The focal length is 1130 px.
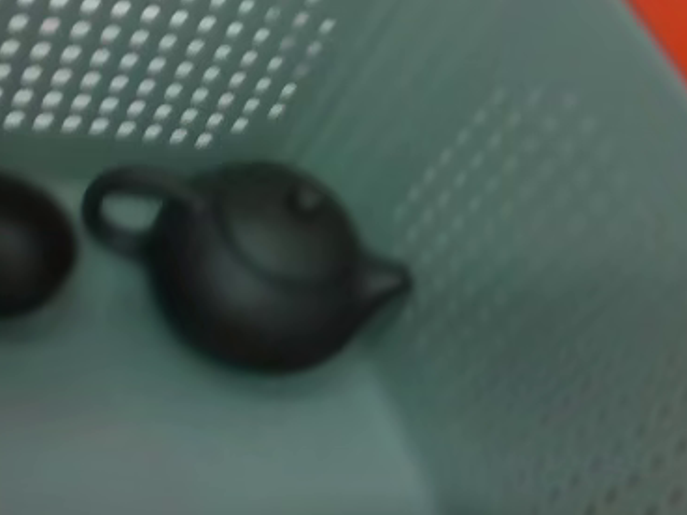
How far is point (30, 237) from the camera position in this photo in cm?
37.1

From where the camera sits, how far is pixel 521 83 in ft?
1.186

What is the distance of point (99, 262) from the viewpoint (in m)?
0.399

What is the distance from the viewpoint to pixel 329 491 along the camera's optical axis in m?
0.391

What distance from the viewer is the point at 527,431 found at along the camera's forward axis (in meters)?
0.369

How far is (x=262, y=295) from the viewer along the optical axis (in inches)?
14.70

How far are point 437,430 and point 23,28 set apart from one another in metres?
0.195

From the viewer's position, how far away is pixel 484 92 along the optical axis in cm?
37.4

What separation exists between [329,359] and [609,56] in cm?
14.0

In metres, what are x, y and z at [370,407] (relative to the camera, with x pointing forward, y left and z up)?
(0.418, -0.010, -0.055)

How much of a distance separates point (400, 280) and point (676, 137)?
11.9 centimetres

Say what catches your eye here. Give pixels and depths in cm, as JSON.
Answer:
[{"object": "dark teapot", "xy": [245, 269], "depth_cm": 37.4}, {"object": "bin", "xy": [58, 8], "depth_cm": 34.0}]

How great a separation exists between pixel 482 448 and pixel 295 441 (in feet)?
0.210

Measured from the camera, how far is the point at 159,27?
36.3 cm

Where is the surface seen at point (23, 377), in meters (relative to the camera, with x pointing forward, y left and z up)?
(0.356, 0.101, -0.038)

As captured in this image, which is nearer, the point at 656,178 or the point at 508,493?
the point at 656,178

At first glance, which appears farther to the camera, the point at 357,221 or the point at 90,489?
the point at 357,221
